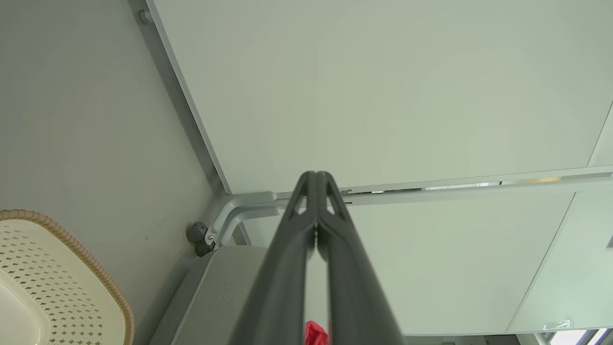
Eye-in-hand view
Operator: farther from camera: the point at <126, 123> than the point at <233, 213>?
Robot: no
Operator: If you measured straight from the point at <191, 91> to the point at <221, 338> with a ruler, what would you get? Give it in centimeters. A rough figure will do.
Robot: about 62 centimeters
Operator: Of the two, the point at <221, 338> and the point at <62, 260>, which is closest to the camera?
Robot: the point at <62, 260>
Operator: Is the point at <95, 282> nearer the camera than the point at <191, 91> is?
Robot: yes
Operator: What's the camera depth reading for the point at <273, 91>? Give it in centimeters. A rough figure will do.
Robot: about 72 centimeters
